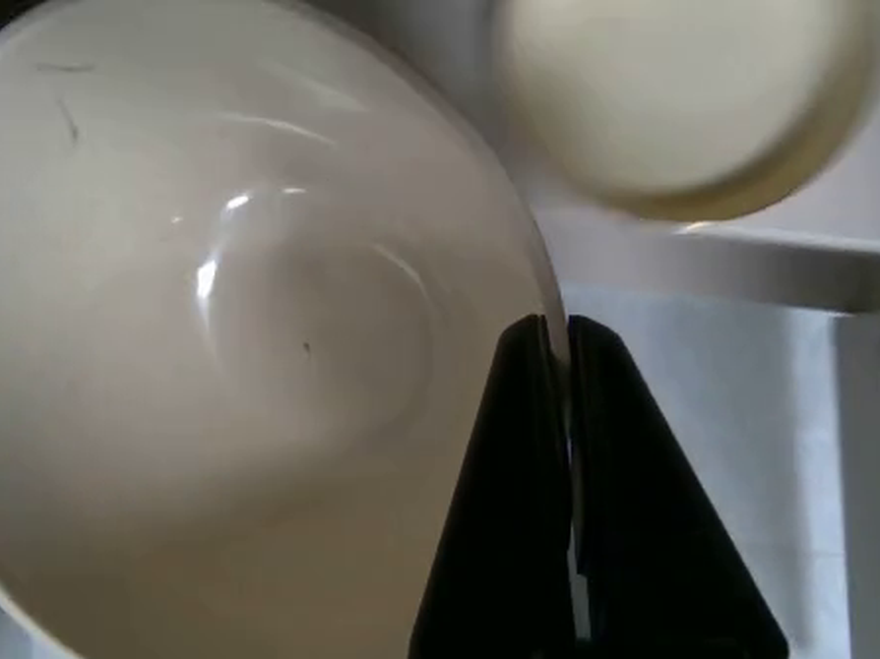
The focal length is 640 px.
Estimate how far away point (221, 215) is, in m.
0.18
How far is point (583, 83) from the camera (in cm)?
30.1
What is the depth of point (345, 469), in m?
0.18
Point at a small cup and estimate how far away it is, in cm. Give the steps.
Position in the image: (682, 99)
Edge pixels: (508, 112), (869, 112)
Size in pixels = 869 - 508 = 361 px
Physical size ~ 16.0 cm
Distance from the camera = focal length * physical size / size in pixels = 640 * 16.0 / 361 = 28.4 cm
